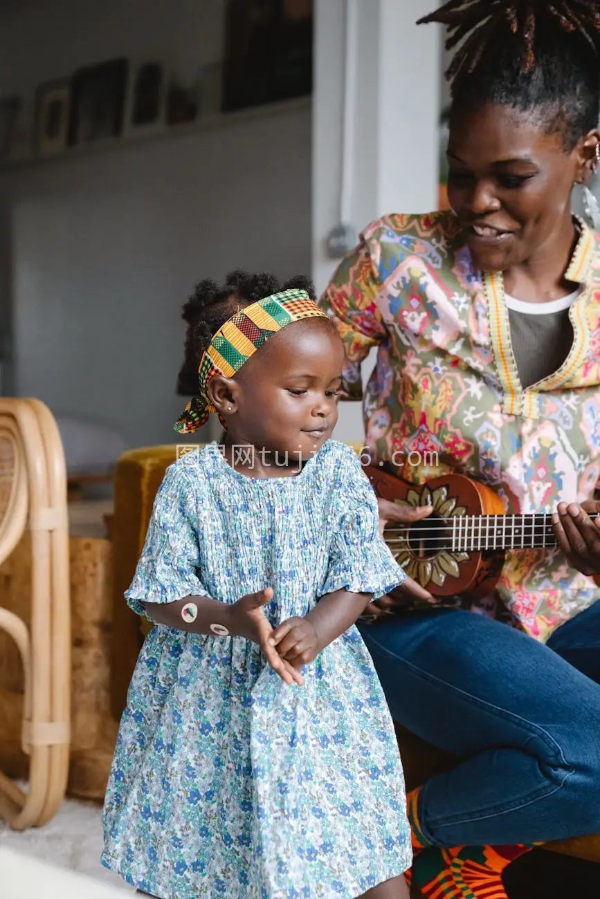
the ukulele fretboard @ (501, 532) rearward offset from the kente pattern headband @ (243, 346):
0.23 metres
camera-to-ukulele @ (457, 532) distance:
1.56 metres
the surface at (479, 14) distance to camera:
1.58 metres
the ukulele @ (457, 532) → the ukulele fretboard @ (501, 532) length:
0.05 metres
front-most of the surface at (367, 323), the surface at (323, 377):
The surface at (323, 377)
